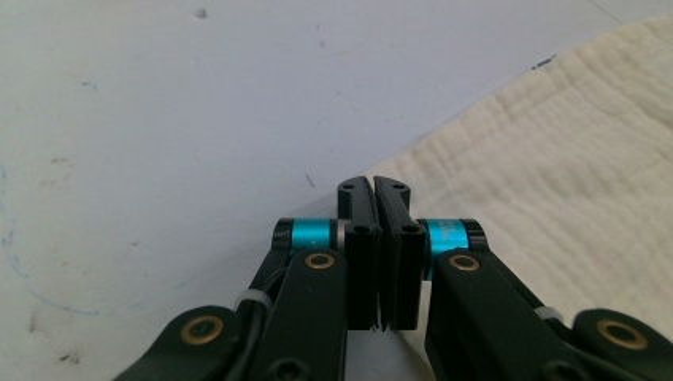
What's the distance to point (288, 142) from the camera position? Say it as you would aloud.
one hundred thirty-two millimetres

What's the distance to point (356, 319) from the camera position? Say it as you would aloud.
eighty-one millimetres

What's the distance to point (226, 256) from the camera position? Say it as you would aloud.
one hundred ten millimetres

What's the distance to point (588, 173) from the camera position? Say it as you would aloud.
one hundred thirty-seven millimetres

